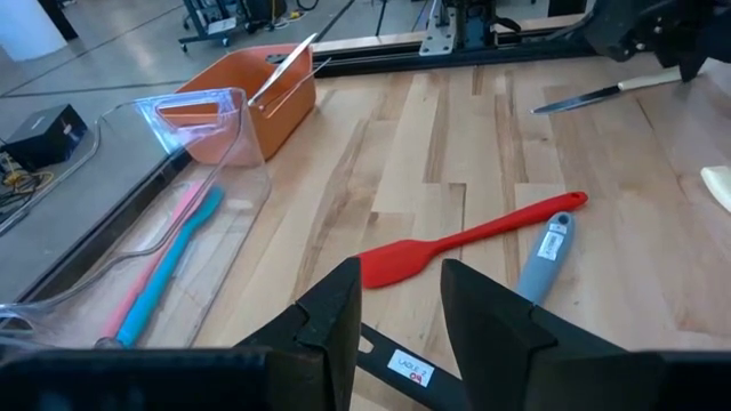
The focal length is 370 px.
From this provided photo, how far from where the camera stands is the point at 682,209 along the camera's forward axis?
0.29 m

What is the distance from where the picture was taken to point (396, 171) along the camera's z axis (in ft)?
1.29

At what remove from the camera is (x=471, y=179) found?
36.3 cm

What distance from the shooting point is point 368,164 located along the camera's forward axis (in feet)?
1.35

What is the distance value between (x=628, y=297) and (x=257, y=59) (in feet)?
1.79

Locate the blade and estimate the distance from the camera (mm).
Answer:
(577, 102), 430 mm

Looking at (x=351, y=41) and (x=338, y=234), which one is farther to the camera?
(x=351, y=41)

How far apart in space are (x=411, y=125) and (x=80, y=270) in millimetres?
390

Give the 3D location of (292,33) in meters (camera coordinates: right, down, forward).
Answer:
(-0.738, -1.707, 3.584)

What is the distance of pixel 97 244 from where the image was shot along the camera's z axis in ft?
1.25

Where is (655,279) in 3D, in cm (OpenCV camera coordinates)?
(19.7, 4.8, 25.1)

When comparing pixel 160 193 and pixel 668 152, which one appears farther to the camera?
pixel 160 193

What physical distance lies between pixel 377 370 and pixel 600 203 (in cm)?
23.7

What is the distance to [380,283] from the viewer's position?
0.943 ft

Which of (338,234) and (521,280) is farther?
(338,234)

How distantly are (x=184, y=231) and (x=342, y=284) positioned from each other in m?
0.34

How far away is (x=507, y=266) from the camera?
28.1 cm

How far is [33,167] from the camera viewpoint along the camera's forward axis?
2.72 metres
